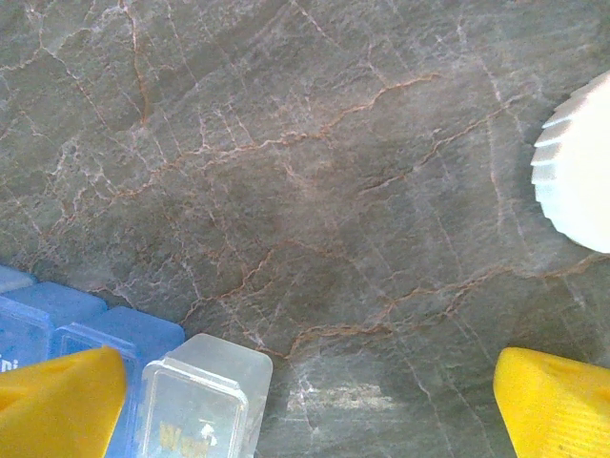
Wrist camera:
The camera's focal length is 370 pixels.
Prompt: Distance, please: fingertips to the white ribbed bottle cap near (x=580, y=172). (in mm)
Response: 73 millimeters

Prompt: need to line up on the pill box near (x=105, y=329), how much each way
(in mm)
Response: left by 55 millimeters; up by 4 millimeters

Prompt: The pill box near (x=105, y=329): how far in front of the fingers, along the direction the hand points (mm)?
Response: 9 millimeters

